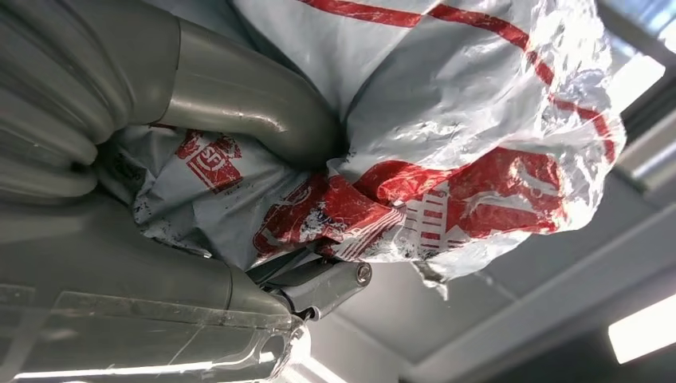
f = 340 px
The camera depth at point (643, 187) is 2.48 m.
